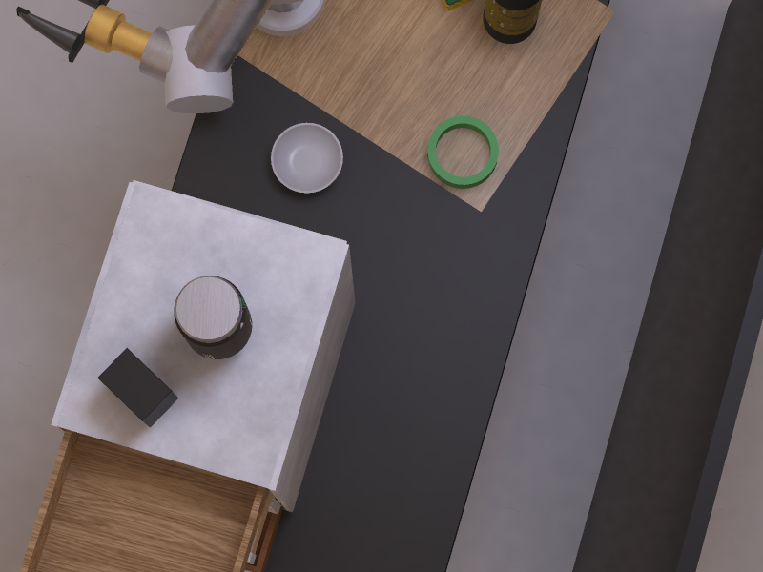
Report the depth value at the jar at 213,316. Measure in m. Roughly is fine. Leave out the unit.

2.1

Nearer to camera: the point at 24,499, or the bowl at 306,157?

bowl at 306,157

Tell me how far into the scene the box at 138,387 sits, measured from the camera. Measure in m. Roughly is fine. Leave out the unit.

2.2

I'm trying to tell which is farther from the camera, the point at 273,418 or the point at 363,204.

point at 363,204

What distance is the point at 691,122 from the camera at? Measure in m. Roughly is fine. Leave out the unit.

3.5

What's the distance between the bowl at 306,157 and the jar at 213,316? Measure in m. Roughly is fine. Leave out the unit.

0.6

